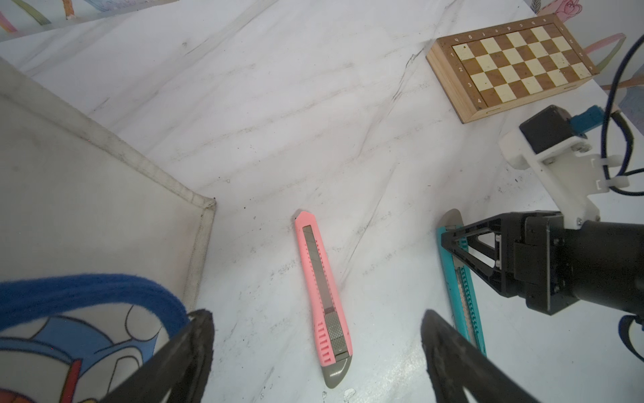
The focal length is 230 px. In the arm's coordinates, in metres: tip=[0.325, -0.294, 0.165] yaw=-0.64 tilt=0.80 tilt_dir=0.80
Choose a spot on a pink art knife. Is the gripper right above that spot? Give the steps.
Pink art knife: at (322, 289)
Where the gripper would land: (301, 296)
Gap right in the image ≈ 0.022 m
Gap up in the image ≈ 0.006 m
Image right, in the arm's axes = (cos(yaw), sin(yaw)) = (cos(-0.64), sin(-0.64)) = (0.802, -0.597)
Image up, in the arm's axes = (-sin(yaw), cos(yaw)) = (0.597, 0.802)
Move = gap right × image right + gap up × image up = 0.022 × (0.802, -0.597) + 0.006 × (0.597, 0.802) = (0.021, -0.008) m
Target = tip + move = (0.325, -0.294) + (0.021, -0.008) = (0.346, -0.302) m
Length of the move = √(0.021² + (-0.008)²) = 0.022 m
Lined up (within 0.02 m)? 0.022 ≥ 0.02, so no
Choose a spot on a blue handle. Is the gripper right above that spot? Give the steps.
Blue handle: at (87, 293)
Where the gripper would land: (301, 296)
Gap right in the image ≈ -0.095 m
Gap up in the image ≈ 0.013 m
Image right, in the arm's axes = (cos(yaw), sin(yaw)) = (cos(-0.64), sin(-0.64)) = (0.802, -0.597)
Image up, in the arm's axes = (-sin(yaw), cos(yaw)) = (0.597, 0.802)
Move = gap right × image right + gap up × image up = -0.095 × (0.802, -0.597) + 0.013 × (0.597, 0.802) = (-0.068, 0.067) m
Target = tip + move = (0.325, -0.294) + (-0.068, 0.067) = (0.257, -0.227) m
Length of the move = √((-0.068)² + 0.067²) = 0.095 m
Lined up (within 0.02 m)? 0.095 ≥ 0.02, so no
